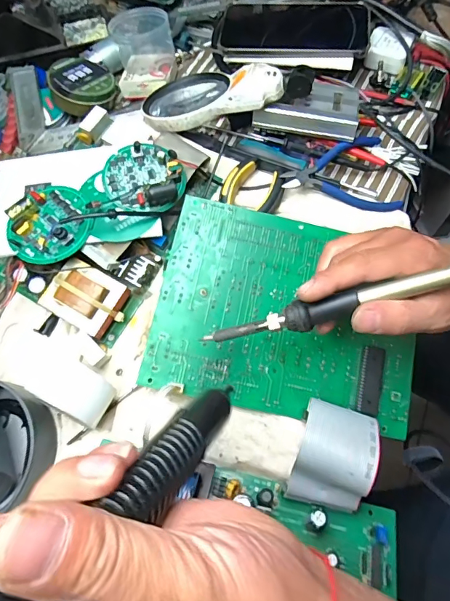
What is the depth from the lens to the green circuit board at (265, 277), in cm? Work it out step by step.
Edges: (159, 289), (415, 345)
Real size across the view: about 21.6 cm
Apparent size = sqrt((415 - 159)^2 + (345 - 289)^2) = 262 px
Focal length: about 430 px
Distance from the camera = focal length * real size / apparent size = 430 * 21.6 / 262 = 35.5 cm
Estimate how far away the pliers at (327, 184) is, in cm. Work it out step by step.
Edges: (282, 181), (403, 205)
Real size across the view: about 12.0 cm
Apparent size = sqrt((403 - 282)^2 + (205 - 181)^2) = 123 px
Distance from the camera = focal length * real size / apparent size = 430 * 12.0 / 123 = 42.0 cm
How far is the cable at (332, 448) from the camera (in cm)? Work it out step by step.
Edges: (351, 410), (324, 506)
Real size across the view: about 7.1 cm
Apparent size = sqrt((351 - 324)^2 + (506 - 410)^2) = 100 px
Distance from the camera = focal length * real size / apparent size = 430 * 7.1 / 100 = 30.5 cm
